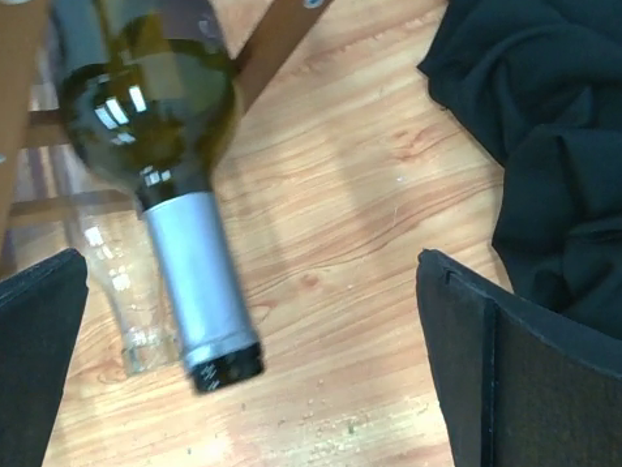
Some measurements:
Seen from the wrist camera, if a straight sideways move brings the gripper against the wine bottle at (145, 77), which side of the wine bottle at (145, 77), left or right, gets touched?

right

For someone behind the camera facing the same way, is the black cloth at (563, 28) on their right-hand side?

yes

